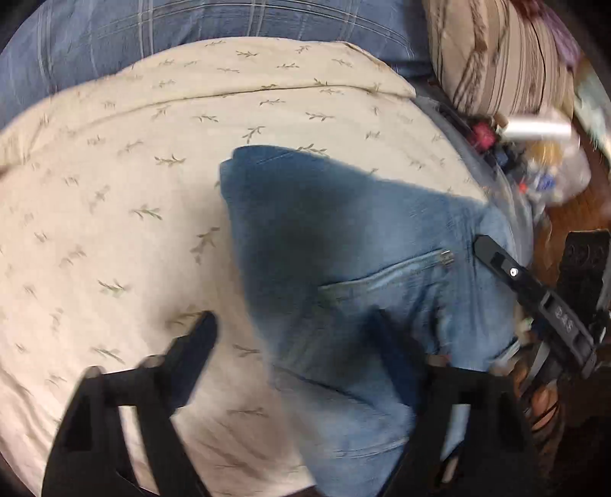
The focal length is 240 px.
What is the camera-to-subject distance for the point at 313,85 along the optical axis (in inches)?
8.50

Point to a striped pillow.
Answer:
[503, 57]

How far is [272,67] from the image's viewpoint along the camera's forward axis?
0.210m

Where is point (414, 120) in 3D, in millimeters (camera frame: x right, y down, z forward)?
(158, -174, 250)

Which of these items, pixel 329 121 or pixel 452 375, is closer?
pixel 452 375

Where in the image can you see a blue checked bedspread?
(190, 23)

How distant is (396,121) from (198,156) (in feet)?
0.742

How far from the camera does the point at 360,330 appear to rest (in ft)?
0.384

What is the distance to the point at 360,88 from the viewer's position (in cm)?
23.3

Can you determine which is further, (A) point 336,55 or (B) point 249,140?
(A) point 336,55

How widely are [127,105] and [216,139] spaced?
136 mm

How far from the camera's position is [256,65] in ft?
0.681

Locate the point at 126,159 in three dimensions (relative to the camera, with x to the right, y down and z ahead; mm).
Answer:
(-147, -79, 154)

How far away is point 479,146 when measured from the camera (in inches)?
12.37

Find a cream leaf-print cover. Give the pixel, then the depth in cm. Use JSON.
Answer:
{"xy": [114, 190], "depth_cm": 14.1}

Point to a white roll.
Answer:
[535,129]

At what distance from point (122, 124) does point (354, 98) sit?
0.259 metres

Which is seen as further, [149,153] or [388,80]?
[388,80]

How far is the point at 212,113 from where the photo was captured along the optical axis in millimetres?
181

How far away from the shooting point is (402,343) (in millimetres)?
86

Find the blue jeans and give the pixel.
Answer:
[343, 244]

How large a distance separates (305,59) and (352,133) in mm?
135
